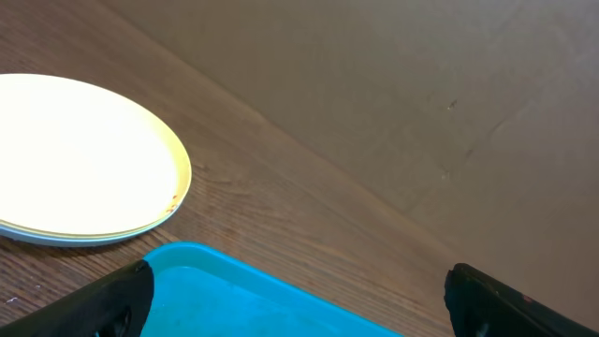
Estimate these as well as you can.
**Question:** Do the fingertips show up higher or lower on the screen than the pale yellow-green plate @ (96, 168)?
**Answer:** lower

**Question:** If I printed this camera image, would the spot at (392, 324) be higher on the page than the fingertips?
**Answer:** no

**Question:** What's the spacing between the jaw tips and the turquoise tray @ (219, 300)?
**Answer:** 7.5 in

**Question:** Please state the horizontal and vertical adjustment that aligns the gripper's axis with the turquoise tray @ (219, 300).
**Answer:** 2.7 in left, then 5.5 in down

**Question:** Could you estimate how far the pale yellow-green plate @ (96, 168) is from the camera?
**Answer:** 10.9 in

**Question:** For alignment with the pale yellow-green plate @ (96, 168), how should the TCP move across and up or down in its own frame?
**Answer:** 7.4 in left, then 1.9 in down

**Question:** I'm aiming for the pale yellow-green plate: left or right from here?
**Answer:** left

